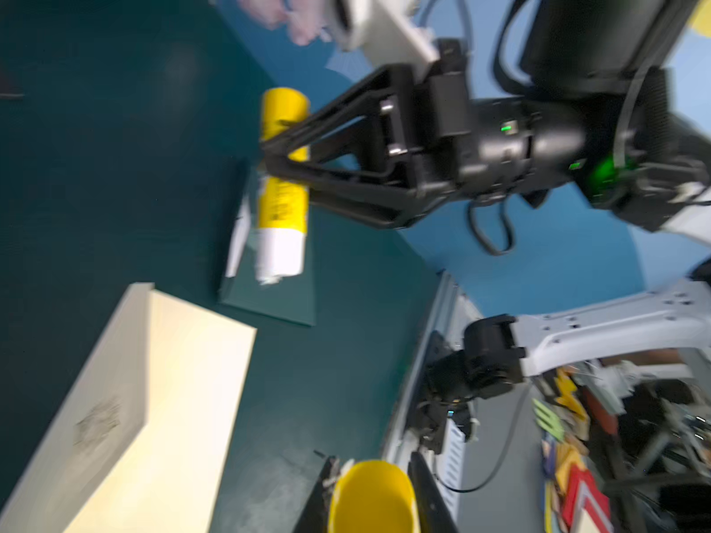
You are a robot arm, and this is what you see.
Between the spot at pixel (141, 399) and the spot at pixel (88, 215), how far is it? Give it in cm.
around 15.3 cm
What's the length of the vector from the spot at pixel (123, 204) to the spot at pixel (43, 281)? Give it in cm.
around 8.8 cm
What's the distance to the spot at pixel (88, 215) from the camera position? Give it in cm.
around 26.6 cm
Compare the spot at pixel (141, 399) with the spot at pixel (53, 154): which one is closer to the camera?
the spot at pixel (141, 399)
Order the spot at pixel (366, 298) and the spot at pixel (123, 204) by distance to the camera: which is closest?
the spot at pixel (123, 204)
Let me know the depth of the spot at pixel (657, 174). Give it in cm.
around 17.2 cm
How much distance separates the camera from the spot at pixel (43, 281)? Give it in cm.
around 22.7 cm
